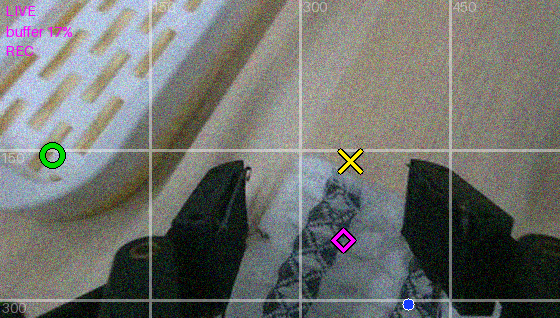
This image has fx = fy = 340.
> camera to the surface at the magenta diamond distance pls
4.4 inches
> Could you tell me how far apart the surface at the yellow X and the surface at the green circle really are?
3.8 inches
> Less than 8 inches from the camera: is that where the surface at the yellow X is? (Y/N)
Y
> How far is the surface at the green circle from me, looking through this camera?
4.4 inches
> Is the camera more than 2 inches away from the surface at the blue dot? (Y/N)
Y
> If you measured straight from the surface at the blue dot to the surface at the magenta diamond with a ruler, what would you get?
1.1 inches
